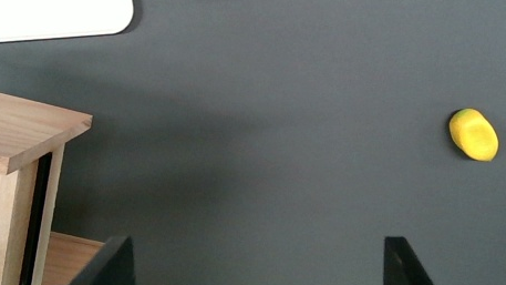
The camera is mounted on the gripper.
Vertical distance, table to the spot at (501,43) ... 0.000 m
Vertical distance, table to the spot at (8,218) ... 0.271 m
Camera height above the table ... 0.599 m
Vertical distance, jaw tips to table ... 0.460 m
